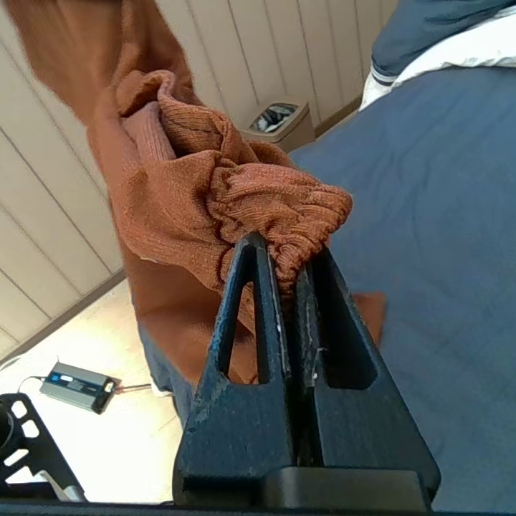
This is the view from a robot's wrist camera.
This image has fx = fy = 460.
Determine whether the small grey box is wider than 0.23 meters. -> no
